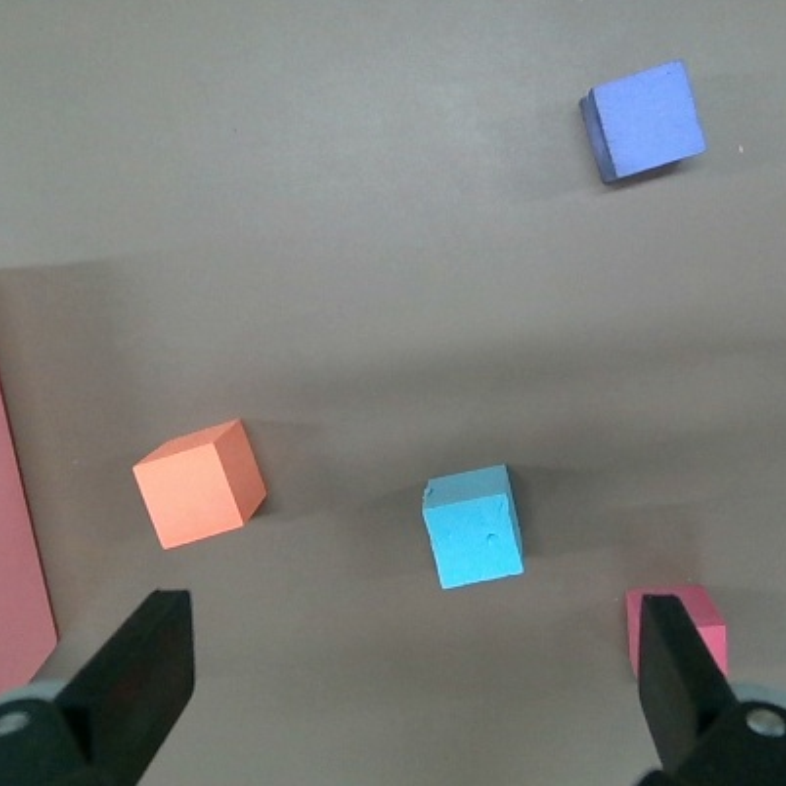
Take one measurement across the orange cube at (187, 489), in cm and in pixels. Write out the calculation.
True size ≈ 7.9 cm
Endpoints: (146, 503), (257, 466)
Size in pixels = sqrt((257 - 146)^2 + (503 - 466)^2) = 117 px
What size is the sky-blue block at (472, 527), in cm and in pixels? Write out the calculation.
True size ≈ 7.4 cm
Endpoints: (462, 475), (483, 580)
Size in pixels = sqrt((483 - 462)^2 + (580 - 475)^2) = 107 px
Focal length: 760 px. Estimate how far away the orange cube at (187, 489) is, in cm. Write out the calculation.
Distance from the camera = focal length * true size / size in pixels = 760 * 7.9 / 117 = 51.3 cm
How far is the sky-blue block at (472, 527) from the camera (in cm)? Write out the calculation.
Distance from the camera = focal length * true size / size in pixels = 760 * 7.4 / 107 = 52.6 cm
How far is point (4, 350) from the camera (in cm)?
55.9
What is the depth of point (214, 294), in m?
0.550
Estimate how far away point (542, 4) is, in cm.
51.8
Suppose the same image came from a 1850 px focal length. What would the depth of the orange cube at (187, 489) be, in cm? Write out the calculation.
Distance from the camera = focal length * true size / size in pixels = 1850 * 7.9 / 117 = 124.9 cm
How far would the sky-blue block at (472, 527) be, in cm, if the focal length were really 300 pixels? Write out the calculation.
Distance from the camera = focal length * true size / size in pixels = 300 * 7.4 / 107 = 20.7 cm
